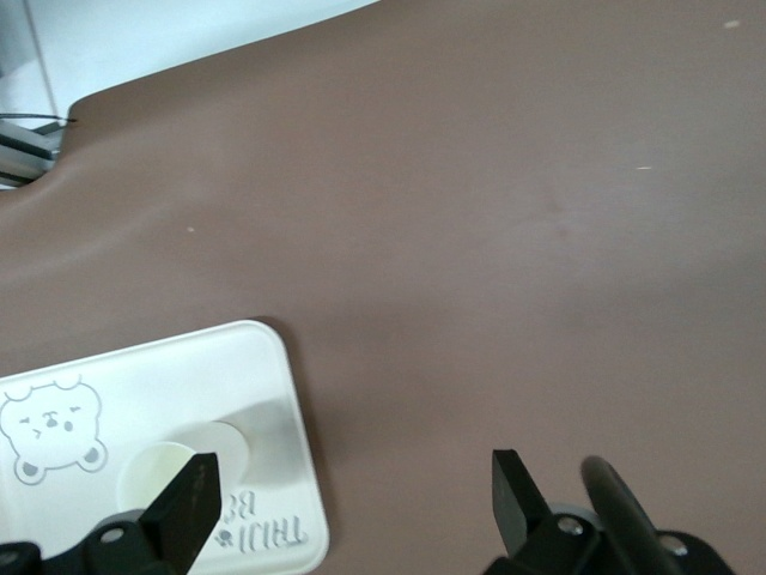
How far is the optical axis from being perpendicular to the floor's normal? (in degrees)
84°
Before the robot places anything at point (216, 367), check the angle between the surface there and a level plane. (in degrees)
2°
